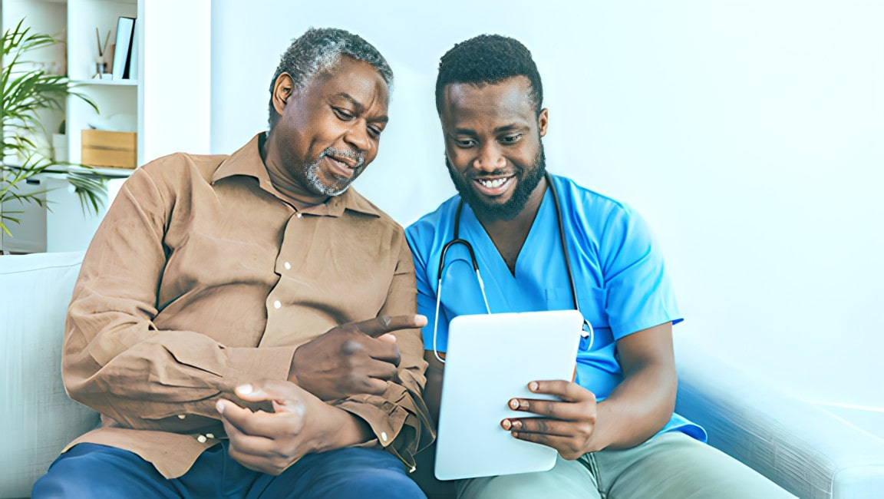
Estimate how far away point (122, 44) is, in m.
2.953
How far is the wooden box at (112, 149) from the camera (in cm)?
298.0
